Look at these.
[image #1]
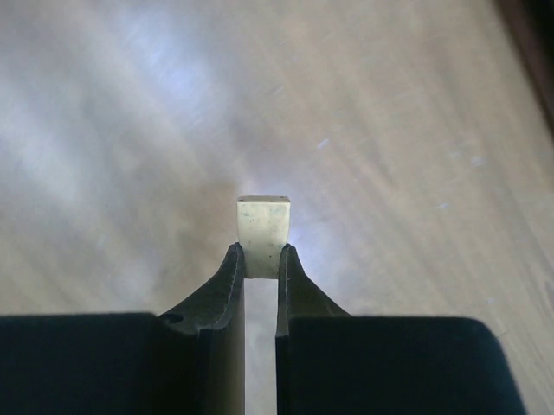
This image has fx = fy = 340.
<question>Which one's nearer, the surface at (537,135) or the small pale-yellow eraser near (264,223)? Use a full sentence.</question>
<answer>Looking at the surface at (537,135) and the small pale-yellow eraser near (264,223), what sits nearer the lens is the small pale-yellow eraser near (264,223).</answer>
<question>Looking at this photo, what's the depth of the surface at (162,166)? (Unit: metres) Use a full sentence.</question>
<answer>From where the picture was taken, the surface at (162,166) is about 0.200 m away.</answer>
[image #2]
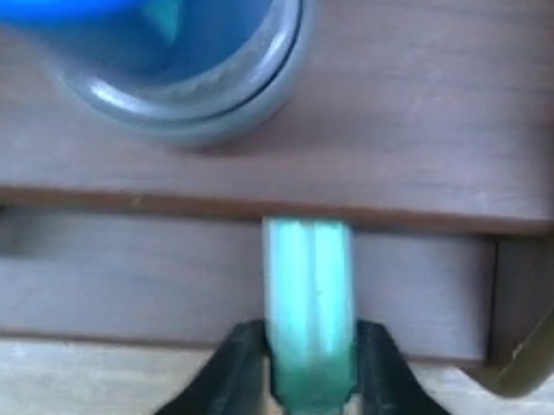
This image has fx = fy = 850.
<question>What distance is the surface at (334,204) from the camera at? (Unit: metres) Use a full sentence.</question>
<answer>From where the picture was taken, the surface at (334,204) is about 0.114 m away.</answer>
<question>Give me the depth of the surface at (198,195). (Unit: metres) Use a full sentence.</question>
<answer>From the viewpoint of this photo, the surface at (198,195) is 0.114 m away.</answer>
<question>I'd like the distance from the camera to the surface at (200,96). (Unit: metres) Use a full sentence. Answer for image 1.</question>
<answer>The surface at (200,96) lies at roughly 0.201 m from the camera.</answer>
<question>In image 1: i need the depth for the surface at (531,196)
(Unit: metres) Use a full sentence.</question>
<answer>Measured from the camera, the surface at (531,196) is 0.265 m away.</answer>
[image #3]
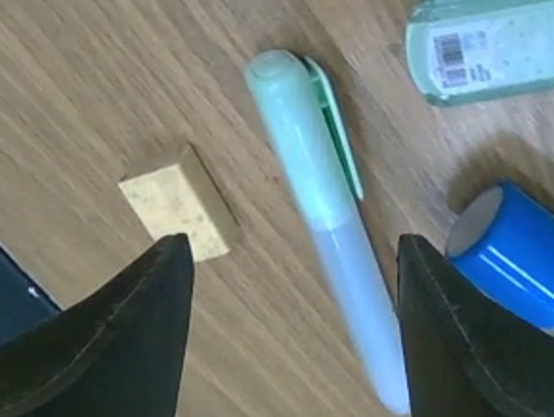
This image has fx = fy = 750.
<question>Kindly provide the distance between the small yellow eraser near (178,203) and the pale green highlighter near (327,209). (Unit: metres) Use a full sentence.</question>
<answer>Taking depth into account, the small yellow eraser near (178,203) and the pale green highlighter near (327,209) are 0.047 m apart.</answer>
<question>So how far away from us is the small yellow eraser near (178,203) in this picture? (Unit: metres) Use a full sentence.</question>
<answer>The z-distance from the camera to the small yellow eraser near (178,203) is 0.218 m.</answer>
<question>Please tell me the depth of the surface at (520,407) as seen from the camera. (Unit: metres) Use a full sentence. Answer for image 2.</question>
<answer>Along the camera's viewing axis, the surface at (520,407) is 0.196 m out.</answer>
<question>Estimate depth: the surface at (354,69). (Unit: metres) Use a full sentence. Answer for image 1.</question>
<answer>The distance from the camera to the surface at (354,69) is 0.221 m.</answer>
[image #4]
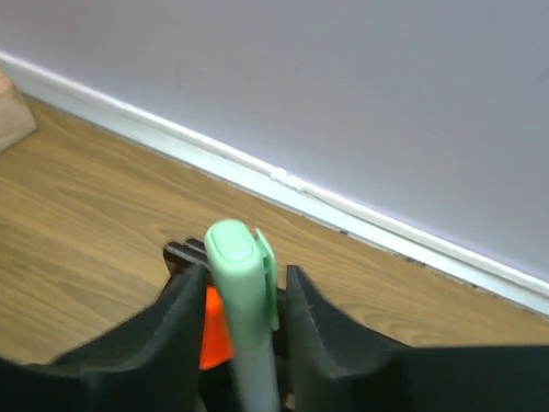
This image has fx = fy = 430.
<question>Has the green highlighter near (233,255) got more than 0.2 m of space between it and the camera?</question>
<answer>no</answer>
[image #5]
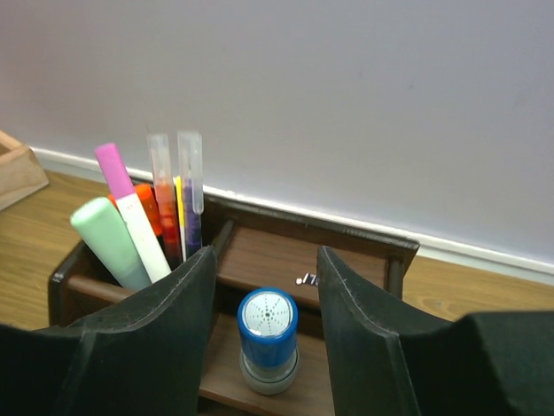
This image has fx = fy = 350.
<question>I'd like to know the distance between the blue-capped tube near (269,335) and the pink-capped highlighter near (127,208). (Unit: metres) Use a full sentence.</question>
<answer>As the crow flies, the blue-capped tube near (269,335) to the pink-capped highlighter near (127,208) is 0.109 m.</answer>
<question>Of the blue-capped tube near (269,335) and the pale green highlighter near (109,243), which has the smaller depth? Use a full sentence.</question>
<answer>Between the blue-capped tube near (269,335) and the pale green highlighter near (109,243), the lens is nearest to the blue-capped tube.</answer>
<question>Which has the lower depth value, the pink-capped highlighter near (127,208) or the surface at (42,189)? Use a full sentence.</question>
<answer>Of the pink-capped highlighter near (127,208) and the surface at (42,189), nearest the camera position is the pink-capped highlighter near (127,208).</answer>
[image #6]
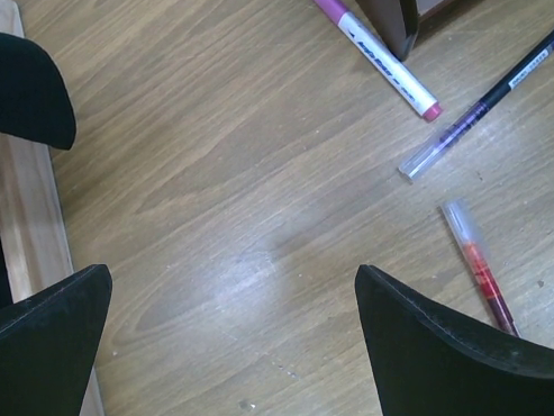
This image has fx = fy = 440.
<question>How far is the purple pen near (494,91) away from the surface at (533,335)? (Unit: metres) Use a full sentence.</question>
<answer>From the purple pen near (494,91) to the surface at (533,335) it is 0.157 m.</answer>
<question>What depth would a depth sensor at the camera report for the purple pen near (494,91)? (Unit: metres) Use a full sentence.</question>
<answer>Looking through the camera, the purple pen near (494,91) is about 0.289 m away.</answer>
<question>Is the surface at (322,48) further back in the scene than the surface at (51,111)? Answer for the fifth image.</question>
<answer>no</answer>
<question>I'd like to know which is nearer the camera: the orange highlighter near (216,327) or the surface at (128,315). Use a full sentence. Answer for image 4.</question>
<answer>Between the surface at (128,315) and the orange highlighter near (216,327), the nearer to the camera turns out to be the orange highlighter near (216,327).</answer>
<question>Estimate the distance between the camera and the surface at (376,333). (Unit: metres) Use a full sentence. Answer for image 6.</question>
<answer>The range from the camera to the surface at (376,333) is 0.131 m.</answer>
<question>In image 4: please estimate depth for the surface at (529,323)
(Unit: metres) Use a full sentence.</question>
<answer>The surface at (529,323) has a depth from the camera of 0.349 m.</answer>
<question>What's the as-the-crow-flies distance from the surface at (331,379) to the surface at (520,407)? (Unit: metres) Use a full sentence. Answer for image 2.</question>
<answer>The distance from the surface at (331,379) to the surface at (520,407) is 0.079 m.</answer>
